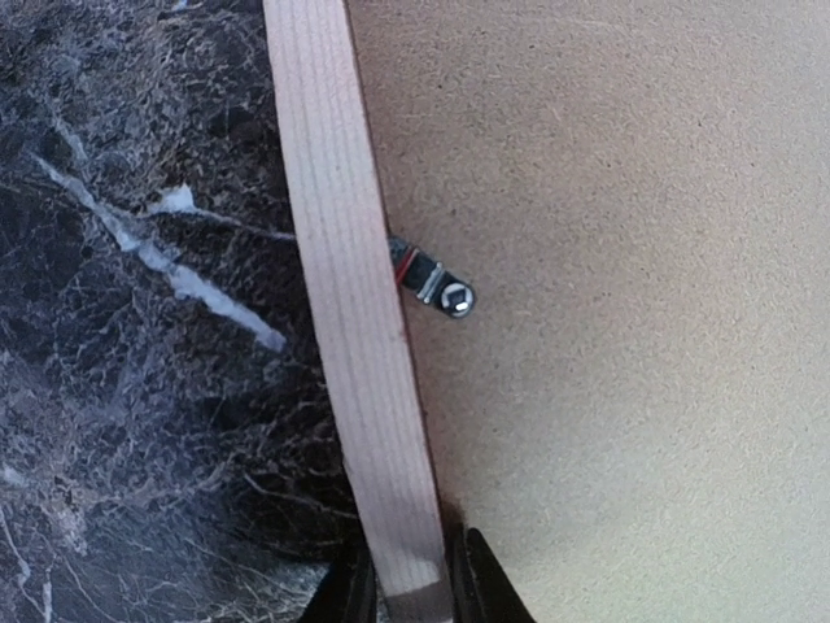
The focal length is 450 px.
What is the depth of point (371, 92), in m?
0.09
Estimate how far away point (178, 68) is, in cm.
8.7
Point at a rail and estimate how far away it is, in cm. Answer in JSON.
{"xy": [350, 299], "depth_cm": 8.2}
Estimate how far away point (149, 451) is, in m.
0.10
